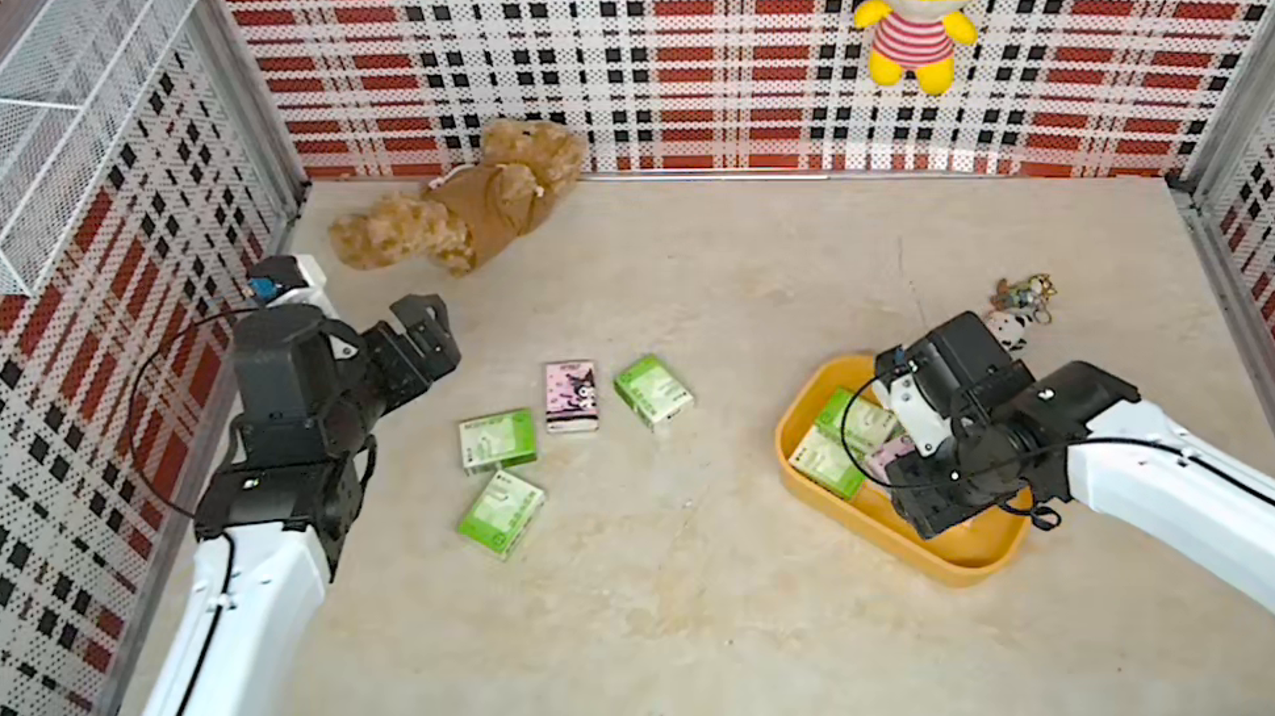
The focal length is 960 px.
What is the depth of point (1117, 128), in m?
1.23
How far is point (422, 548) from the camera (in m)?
0.93
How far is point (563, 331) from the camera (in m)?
1.10
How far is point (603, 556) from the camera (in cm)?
92.3
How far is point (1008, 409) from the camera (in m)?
0.62
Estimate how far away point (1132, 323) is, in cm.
108.8
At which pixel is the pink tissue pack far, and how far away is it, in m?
(571, 389), 1.012 m
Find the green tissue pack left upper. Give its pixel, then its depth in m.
(501, 439), 0.973 m
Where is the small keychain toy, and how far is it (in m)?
(1036, 292), 1.105 m
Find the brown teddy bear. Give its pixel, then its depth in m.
(522, 170), 1.069 m
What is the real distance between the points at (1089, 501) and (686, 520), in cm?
45.1
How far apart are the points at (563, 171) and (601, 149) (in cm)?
15.3
